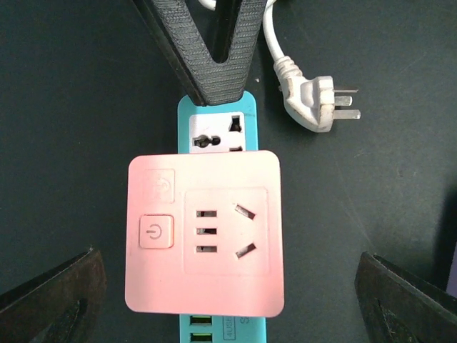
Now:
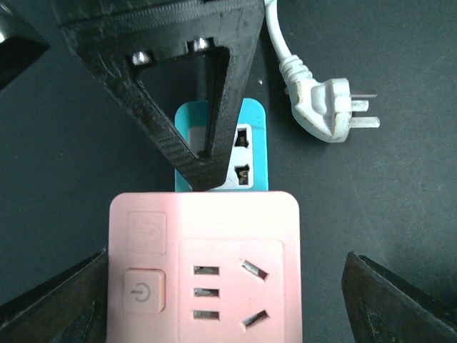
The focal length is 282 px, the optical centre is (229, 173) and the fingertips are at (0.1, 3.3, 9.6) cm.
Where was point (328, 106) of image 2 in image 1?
[314, 99]
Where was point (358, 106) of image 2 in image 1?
[342, 101]
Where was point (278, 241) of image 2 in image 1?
[263, 188]
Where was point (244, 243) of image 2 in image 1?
[236, 191]
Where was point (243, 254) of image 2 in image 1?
[236, 200]
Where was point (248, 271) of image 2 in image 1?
[239, 213]
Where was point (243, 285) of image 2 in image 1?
[235, 224]
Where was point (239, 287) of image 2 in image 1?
[232, 225]
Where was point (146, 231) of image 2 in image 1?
[158, 184]
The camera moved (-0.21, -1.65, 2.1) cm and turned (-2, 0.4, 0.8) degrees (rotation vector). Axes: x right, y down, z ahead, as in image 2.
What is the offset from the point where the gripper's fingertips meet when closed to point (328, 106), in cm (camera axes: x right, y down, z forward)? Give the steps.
Match in image 1: (314, 99)
Lens distortion: small
With the camera's turn undone = (314, 99) rotated by (2, -0.4, -0.8) degrees = (312, 87)
Parallax in y = 87 - 106 = -19 px
Pixels from centre = 87 - 173 = -86 px
Depth = (focal length · move down - pixels from centre · move ahead) / parallax = (282 · (-1.65) - (-86) · 2.1) / (-19) = (-465.3 - (-180.6)) / (-19) = -284.7 / (-19) = 15.0 cm
Right of the camera = (x - centre x) · depth / focal length = (328 - 229) · 15.0 / 282 = 5.3 cm
Down from the camera = (y - centre y) · depth / focal length = (106 - 173) · 15.0 / 282 = -3.6 cm
Offset = (right, down, depth) - fingertips = (5.3, -3.6, 15.0) - (0.1, 3.3, 9.6) = (5.2, -6.9, 5.4) cm
Between the fingers? no
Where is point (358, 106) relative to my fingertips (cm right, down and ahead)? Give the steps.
Match in image 1: (342, 101)
Lens distortion: small
With the camera's turn undone = (342, 101) rotated by (2, -0.4, -0.8) degrees = (340, 89)
Parallax in x = 340 - 358 = -18 px
Pixels from centre = 340 - 229 = 111 px
Depth = (focal length · move right - pixels from centre · move ahead) / parallax = (282 · (-0.21) - 111 · 2.1) / (-18) = (-59.22 - 233.1) / (-18) = -292.32 / (-18) = 16.2 cm
Right of the camera = (x - centre x) · depth / focal length = (358 - 229) · 16.2 / 282 = 7.4 cm
Down from the camera = (y - centre y) · depth / focal length = (106 - 173) · 16.2 / 282 = -3.8 cm
Offset = (right, down, depth) - fingertips = (7.4, -3.8, 16.2) - (0.1, 3.3, 9.6) = (7.3, -7.1, 6.6) cm
Between the fingers? no
